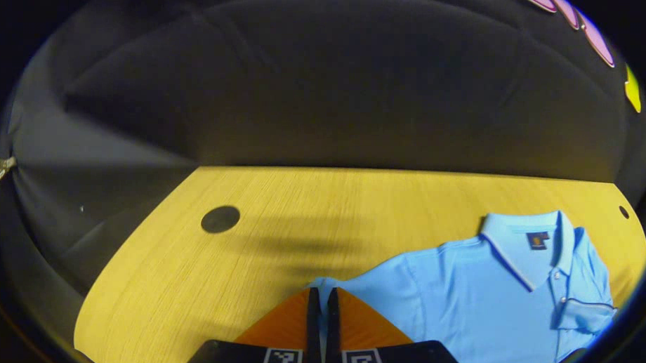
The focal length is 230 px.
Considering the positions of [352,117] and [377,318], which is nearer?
[377,318]

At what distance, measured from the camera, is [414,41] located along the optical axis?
15.1cm

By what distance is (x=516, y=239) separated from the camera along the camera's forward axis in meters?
0.181

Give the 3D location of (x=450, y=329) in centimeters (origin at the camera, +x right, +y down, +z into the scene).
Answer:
(10.2, 13.5, 12.3)

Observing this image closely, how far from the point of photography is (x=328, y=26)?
0.151 meters

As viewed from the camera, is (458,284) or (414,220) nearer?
(458,284)

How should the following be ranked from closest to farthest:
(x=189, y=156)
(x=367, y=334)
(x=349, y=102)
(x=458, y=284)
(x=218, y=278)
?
(x=367, y=334)
(x=458, y=284)
(x=218, y=278)
(x=349, y=102)
(x=189, y=156)

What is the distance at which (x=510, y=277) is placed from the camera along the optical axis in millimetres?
149

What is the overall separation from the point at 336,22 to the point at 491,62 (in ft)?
0.505

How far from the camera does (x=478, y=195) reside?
261 millimetres

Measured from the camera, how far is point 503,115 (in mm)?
190

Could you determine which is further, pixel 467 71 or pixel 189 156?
pixel 189 156

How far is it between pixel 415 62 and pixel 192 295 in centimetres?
32.6

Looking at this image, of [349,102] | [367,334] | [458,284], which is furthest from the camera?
[349,102]

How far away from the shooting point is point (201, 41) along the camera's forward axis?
0.515 ft

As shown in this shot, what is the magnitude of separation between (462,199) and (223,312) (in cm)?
31.1

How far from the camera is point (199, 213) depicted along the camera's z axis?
0.874 ft

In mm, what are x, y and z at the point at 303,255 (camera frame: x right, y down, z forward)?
(-19, 82, 212)

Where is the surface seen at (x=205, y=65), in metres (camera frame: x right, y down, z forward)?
(-0.124, -0.139, 0.185)

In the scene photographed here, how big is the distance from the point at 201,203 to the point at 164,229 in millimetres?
70

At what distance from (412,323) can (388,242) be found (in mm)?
100

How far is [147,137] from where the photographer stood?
0.893 feet

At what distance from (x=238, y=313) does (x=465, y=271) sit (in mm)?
214
